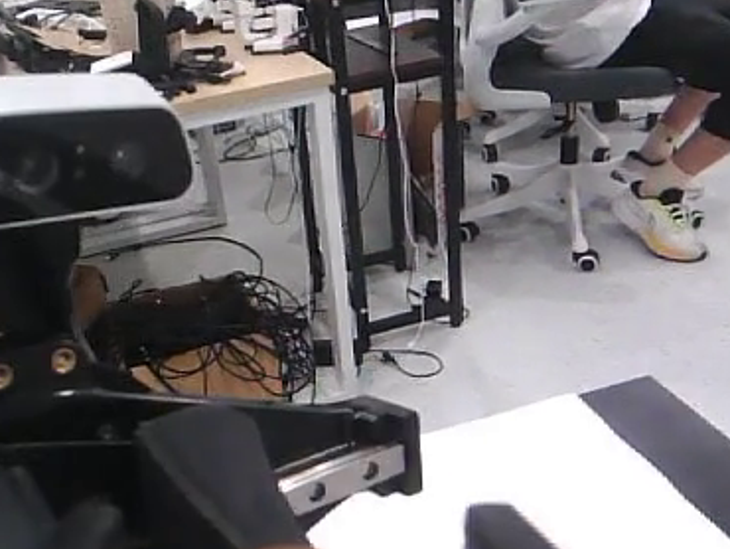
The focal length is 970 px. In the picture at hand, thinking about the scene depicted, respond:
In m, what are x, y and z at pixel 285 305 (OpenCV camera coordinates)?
(-0.182, 0.070, 2.191)

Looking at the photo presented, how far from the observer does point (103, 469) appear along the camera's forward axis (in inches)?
6.85

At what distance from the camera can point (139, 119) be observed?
189mm

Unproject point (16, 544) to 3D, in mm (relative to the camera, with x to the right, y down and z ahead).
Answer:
(-52, 40, 141)

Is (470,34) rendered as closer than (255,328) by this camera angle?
No

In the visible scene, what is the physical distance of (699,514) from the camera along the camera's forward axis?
0.701 metres

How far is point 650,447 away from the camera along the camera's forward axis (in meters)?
0.774

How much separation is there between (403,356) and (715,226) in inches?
40.39

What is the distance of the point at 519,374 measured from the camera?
214.9 centimetres

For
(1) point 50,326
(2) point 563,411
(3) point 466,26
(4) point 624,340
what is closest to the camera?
(1) point 50,326

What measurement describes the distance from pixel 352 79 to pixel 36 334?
74.47 inches

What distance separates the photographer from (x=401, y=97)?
2.501 metres

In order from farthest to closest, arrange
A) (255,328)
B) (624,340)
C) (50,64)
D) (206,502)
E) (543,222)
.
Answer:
(543,222) → (624,340) → (255,328) → (50,64) → (206,502)

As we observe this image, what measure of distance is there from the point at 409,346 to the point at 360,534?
1591mm

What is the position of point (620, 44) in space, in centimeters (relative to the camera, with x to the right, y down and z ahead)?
(61.4, -55.4, 242.0)

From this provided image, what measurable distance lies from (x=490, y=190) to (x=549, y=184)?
204mm

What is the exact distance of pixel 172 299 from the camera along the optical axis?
7.147ft

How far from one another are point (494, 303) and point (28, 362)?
230.1cm

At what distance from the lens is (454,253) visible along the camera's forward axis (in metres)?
2.438

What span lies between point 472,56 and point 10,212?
2.347m

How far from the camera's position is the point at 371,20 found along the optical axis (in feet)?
7.206

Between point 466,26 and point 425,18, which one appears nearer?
point 425,18

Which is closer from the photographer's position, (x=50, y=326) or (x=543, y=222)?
(x=50, y=326)
